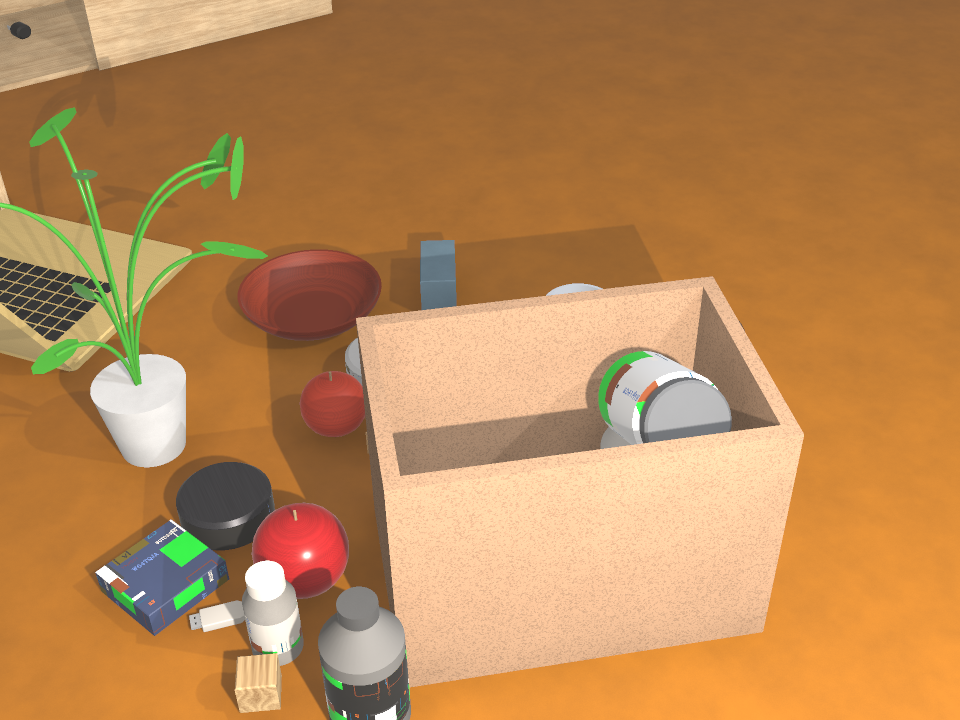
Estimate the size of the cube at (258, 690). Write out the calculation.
Actual size ≈ 4.3 cm
Edges: (255, 655), (260, 710)
Apparent size = √((260 − 255)² + (710 − 655)²) = 55 px
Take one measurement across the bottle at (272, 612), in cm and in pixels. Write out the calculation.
Actual size ≈ 4.1 cm
Edges: (245, 618), (297, 608)
Apparent size = √((297 − 245)² + (618 − 608)²) = 53 px
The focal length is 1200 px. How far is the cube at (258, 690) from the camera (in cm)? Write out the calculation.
Depth = focal length × actual size ÷ apparent size = 1200 × 4.3 ÷ 55 = 93.8 cm
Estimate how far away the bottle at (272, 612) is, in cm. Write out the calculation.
Depth = focal length × actual size ÷ apparent size = 1200 × 4.1 ÷ 53 = 92.8 cm
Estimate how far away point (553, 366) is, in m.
1.02
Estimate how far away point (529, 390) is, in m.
1.03
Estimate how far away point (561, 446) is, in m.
1.08
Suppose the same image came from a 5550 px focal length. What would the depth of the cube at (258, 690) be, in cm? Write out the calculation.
Depth = focal length × actual size ÷ apparent size = 5550 × 4.3 ÷ 55 = 433.9 cm
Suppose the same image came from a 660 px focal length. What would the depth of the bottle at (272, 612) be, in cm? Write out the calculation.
Depth = focal length × actual size ÷ apparent size = 660 × 4.1 ÷ 53 = 51.1 cm
